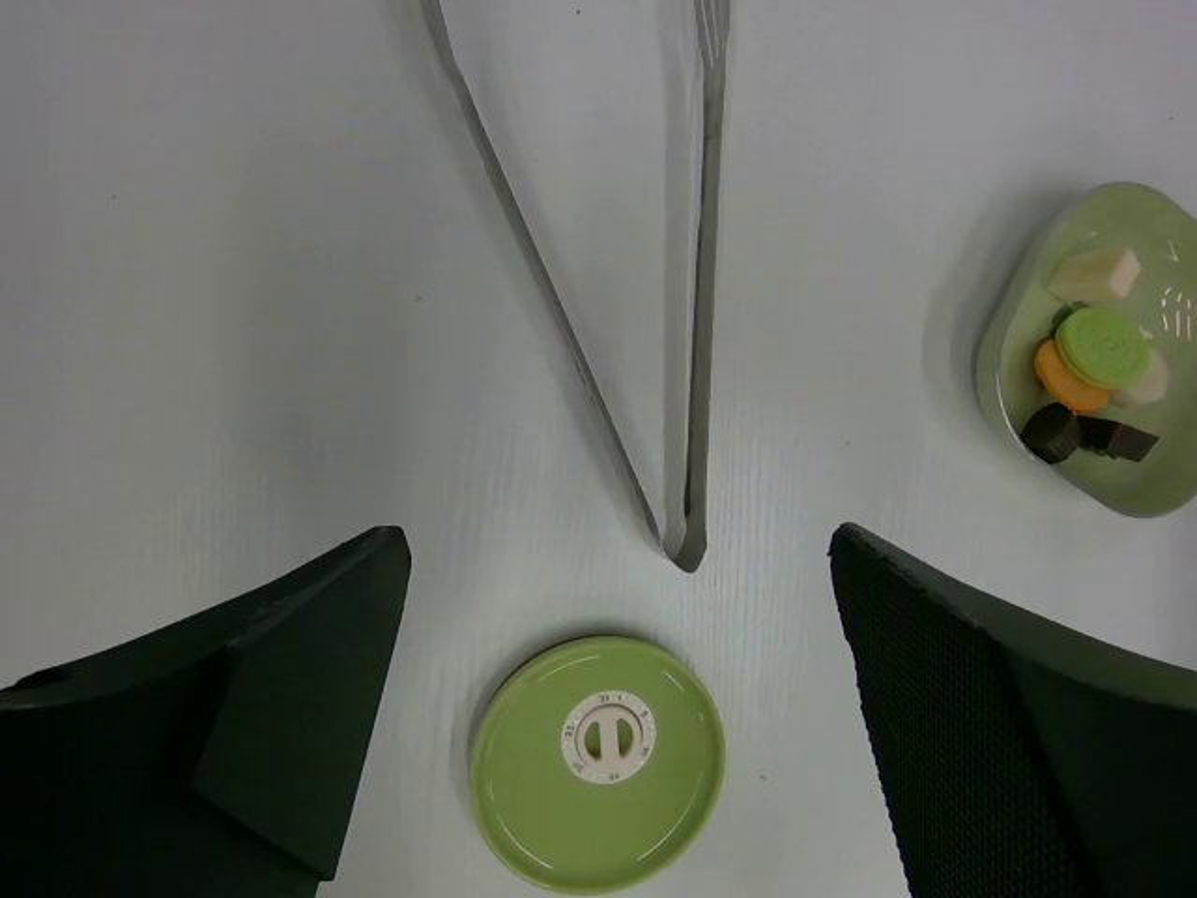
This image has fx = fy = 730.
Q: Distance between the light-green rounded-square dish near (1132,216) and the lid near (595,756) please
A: The light-green rounded-square dish near (1132,216) and the lid near (595,756) sit about 36.4 centimeters from each other.
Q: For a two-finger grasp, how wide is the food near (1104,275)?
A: To fit around the food near (1104,275), the fingers should spread 2.4 centimeters.
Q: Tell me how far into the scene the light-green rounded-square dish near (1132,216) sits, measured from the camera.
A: From the viewpoint of this photo, the light-green rounded-square dish near (1132,216) is 35.4 centimeters away.
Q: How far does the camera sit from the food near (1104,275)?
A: Looking through the camera, the food near (1104,275) is about 34.5 centimeters away.
